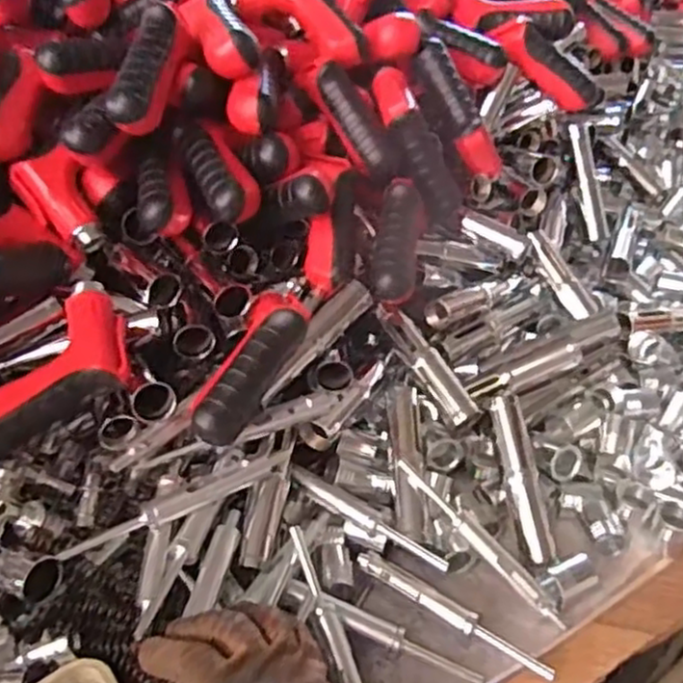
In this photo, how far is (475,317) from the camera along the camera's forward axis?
0.645m

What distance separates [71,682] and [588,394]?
0.439 meters

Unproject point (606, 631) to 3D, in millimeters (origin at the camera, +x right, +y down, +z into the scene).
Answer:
(183, 200, 498)

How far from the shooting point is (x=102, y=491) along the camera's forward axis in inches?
20.16

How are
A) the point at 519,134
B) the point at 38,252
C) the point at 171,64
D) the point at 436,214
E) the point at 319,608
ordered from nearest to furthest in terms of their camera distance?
the point at 319,608 → the point at 38,252 → the point at 171,64 → the point at 436,214 → the point at 519,134

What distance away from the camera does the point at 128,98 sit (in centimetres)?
53.4

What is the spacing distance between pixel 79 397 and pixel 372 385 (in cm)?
22.9

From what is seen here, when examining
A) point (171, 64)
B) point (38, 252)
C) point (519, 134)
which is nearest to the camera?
point (38, 252)

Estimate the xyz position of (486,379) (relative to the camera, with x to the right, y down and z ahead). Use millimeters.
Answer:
(120, 31, 600)

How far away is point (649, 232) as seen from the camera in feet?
2.690

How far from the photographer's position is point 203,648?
37.9cm

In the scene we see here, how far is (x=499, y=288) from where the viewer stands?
0.694m

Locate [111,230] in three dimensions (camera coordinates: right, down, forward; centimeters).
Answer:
(-18.3, -8.8, 57.7)

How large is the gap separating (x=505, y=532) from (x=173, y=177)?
38.2 cm

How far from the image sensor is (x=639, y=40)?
0.952 meters

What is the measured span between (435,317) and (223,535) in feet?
0.855

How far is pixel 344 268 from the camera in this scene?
1.998ft

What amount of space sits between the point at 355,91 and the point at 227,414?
0.318 m

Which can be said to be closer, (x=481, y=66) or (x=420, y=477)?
(x=420, y=477)

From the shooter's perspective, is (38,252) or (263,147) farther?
(263,147)

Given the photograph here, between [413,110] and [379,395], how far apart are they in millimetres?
246

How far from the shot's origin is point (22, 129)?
559mm
